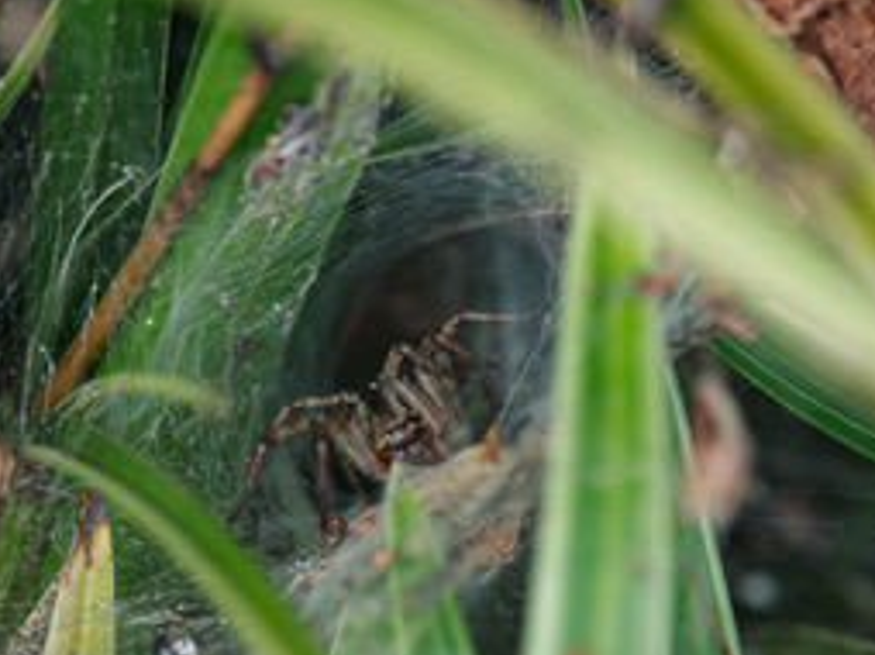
Width-wise, the twig at pixel x=156, y=236 comes in at 3 millimeters.
The overall length of the twig at pixel x=156, y=236 works out to 45 millimeters.
